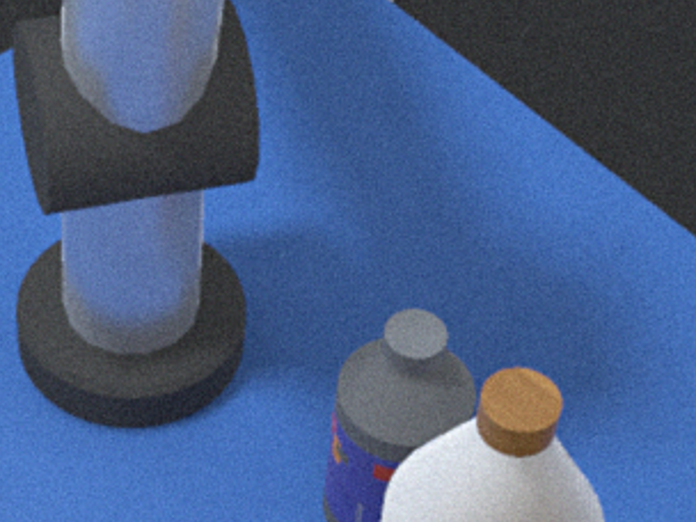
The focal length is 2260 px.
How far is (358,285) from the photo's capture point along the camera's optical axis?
4.216ft

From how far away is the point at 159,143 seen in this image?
3.493 ft

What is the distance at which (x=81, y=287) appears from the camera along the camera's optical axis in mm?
1169

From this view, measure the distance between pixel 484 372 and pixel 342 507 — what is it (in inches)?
5.65

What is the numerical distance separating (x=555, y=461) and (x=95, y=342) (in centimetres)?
39.4

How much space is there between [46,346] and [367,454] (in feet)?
0.650

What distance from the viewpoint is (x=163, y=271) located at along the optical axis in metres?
1.151

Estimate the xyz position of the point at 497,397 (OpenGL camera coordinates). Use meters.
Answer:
(0.056, -0.051, -0.845)

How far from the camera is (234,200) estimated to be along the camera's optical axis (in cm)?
132.0

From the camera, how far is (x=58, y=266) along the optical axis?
48.43 inches

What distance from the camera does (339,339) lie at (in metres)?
1.258

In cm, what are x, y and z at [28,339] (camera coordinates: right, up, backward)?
(-17.1, -4.2, -119.8)

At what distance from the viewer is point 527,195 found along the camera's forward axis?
134.1cm

